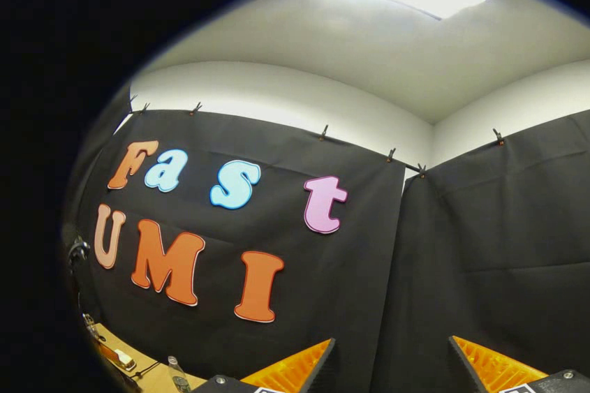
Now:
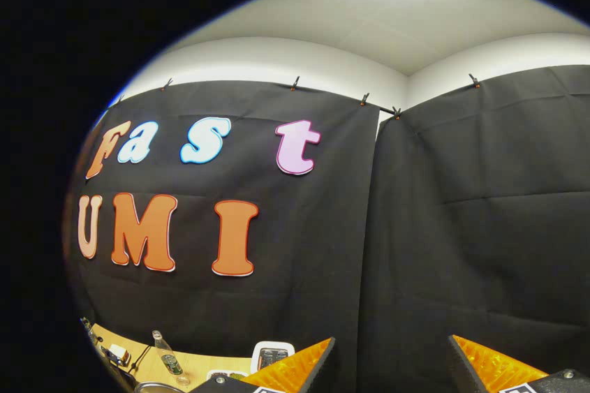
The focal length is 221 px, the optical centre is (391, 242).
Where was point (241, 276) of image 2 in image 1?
[262, 322]
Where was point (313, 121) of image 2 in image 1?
[341, 177]
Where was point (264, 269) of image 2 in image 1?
[285, 319]
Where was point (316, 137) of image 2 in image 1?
[343, 195]
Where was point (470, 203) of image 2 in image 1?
[489, 272]
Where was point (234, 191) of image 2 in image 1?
[262, 243]
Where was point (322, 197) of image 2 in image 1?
[347, 256]
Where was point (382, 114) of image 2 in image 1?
[407, 172]
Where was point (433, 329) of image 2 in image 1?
[444, 388]
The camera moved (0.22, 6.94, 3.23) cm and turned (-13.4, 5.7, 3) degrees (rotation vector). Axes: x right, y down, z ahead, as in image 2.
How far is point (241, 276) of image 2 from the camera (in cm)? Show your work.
Match in image 1: (262, 322)
Lens distortion: too large to triangulate
Estimated depth ≈ 63.1 cm
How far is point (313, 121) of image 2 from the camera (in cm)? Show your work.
Match in image 1: (341, 177)
Lens distortion: too large to triangulate
Estimated depth ≈ 74.5 cm
